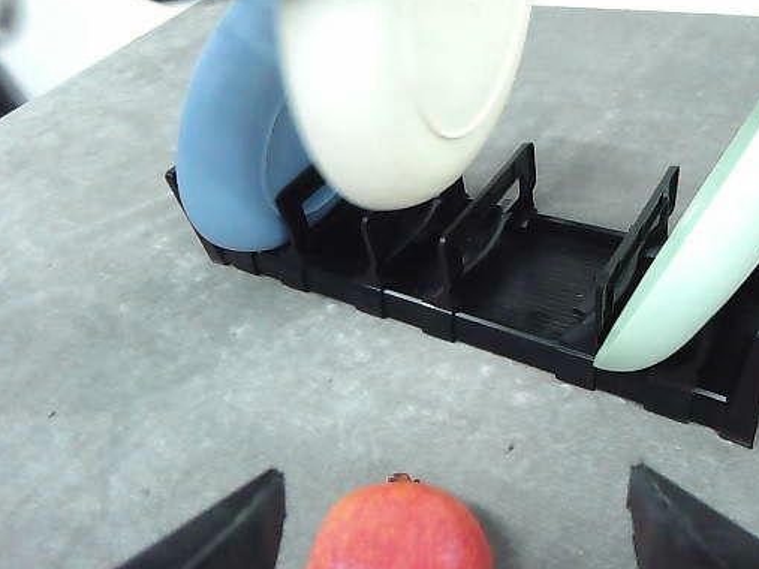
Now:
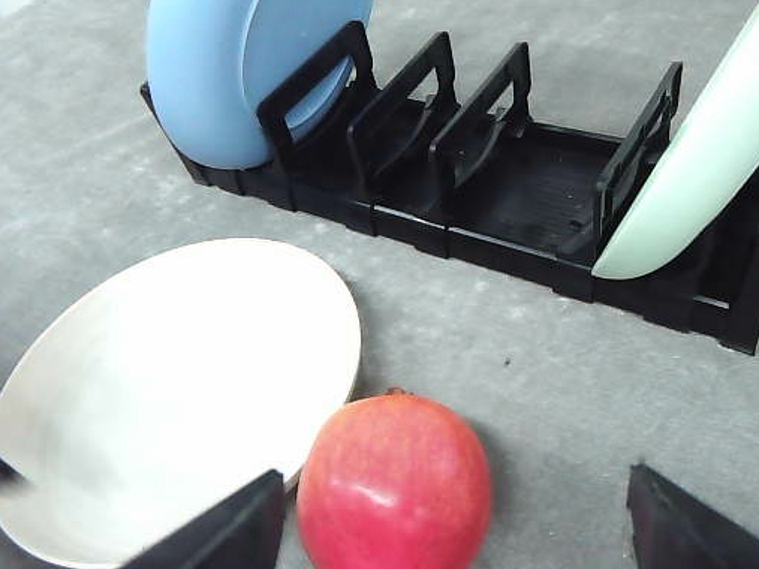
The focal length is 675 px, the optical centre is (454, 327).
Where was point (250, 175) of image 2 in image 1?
[266, 257]
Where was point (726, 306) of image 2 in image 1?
[724, 399]
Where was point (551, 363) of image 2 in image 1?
[554, 450]
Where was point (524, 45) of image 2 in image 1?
[530, 146]
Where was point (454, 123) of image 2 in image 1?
[463, 217]
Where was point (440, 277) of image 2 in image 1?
[446, 360]
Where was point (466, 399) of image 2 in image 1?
[469, 484]
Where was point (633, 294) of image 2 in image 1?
[634, 384]
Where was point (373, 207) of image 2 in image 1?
[383, 291]
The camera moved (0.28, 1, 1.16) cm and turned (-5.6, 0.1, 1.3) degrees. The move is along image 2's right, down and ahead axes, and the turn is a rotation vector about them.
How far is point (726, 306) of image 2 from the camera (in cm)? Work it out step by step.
Match in image 1: (724, 399)
Lens distortion: small
With the camera's turn undone = (724, 399) rotated by (5.6, -0.1, -1.3) degrees = (722, 327)
Parallax in y = 327 - 306 = 21 px
Pixels from centre = 327 - 327 = 0 px
Depth = (focal length × move down - pixels from centre × move ahead) / parallax = (675 × 1 - 0 × 1.16) / 21 = (675 - 0) / 21 = 675 / 21 = 32.1 cm
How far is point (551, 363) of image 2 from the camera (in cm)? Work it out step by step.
Match in image 1: (554, 450)
Lens distortion: small
With the camera's turn undone = (554, 450) rotated by (5.6, -0.1, -1.3) degrees = (554, 381)
Parallax in y = 381 - 363 = 18 px
Pixels from centre = 381 - 327 = 54 px
Depth = (focal length × move down - pixels from centre × move ahead) / parallax = (675 × 1 - 54 × 1.16) / 18 = (675 - 62.64) / 18 = 612.36 / 18 = 34.0 cm
